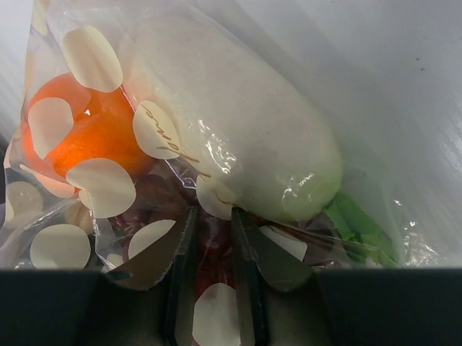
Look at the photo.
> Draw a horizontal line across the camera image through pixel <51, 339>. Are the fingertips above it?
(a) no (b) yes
b
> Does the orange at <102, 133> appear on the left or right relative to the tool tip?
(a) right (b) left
b
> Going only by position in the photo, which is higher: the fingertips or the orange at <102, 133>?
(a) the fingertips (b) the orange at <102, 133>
b
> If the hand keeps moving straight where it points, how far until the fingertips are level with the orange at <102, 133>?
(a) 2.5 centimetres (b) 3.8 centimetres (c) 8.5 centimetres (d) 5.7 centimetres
a
